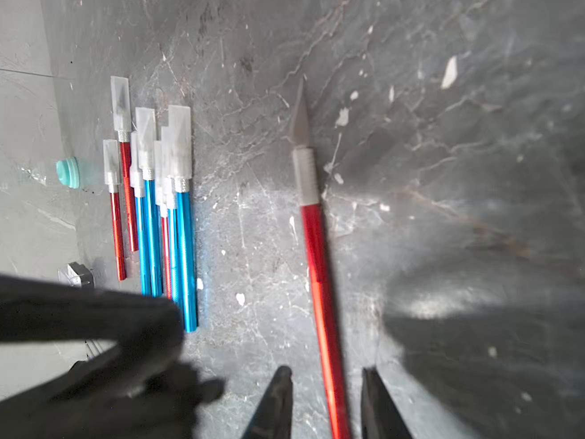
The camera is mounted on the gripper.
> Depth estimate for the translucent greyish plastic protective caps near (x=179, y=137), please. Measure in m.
0.185 m
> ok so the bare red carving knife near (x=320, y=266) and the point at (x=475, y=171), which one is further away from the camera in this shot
the bare red carving knife near (x=320, y=266)
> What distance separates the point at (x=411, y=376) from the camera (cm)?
9.8 cm
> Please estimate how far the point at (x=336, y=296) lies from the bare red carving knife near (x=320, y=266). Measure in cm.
1.3 cm
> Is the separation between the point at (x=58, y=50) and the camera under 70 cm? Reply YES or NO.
YES
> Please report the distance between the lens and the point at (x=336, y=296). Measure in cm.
11.9 cm
